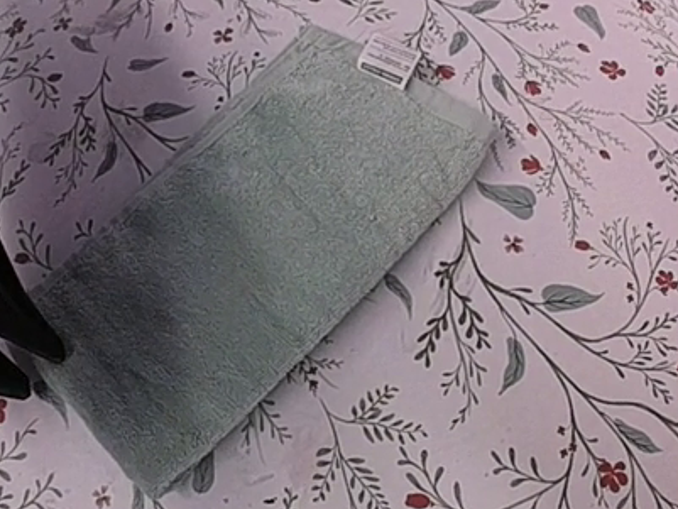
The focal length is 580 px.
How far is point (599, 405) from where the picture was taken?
0.249m

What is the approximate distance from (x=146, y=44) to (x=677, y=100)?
13.57 inches

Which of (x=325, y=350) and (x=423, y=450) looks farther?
(x=325, y=350)

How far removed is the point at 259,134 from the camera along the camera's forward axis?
1.032ft

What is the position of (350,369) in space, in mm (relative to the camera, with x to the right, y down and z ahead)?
(5, 53, 263)

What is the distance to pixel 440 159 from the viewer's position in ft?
0.992

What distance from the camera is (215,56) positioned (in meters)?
0.342

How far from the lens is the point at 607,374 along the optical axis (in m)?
0.254

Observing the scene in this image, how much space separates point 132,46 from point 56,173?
0.101 metres

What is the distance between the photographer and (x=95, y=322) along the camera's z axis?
0.270 metres

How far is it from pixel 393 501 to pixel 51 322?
191mm

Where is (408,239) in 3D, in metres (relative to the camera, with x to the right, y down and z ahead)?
(0.034, -0.008, 0.284)

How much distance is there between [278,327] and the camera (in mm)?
271

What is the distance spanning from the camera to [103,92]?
0.338 m

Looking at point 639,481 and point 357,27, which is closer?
point 639,481

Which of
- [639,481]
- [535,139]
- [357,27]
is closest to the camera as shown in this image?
[639,481]

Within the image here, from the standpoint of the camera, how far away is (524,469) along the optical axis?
240mm

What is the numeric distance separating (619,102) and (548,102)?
0.156 feet

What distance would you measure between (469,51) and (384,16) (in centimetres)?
5.9

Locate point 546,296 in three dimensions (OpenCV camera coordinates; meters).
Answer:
(0.102, 0.020, 0.271)

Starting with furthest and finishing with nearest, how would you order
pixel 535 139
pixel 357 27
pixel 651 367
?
pixel 357 27
pixel 535 139
pixel 651 367

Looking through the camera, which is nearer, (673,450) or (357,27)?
(673,450)

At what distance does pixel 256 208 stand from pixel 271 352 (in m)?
0.077
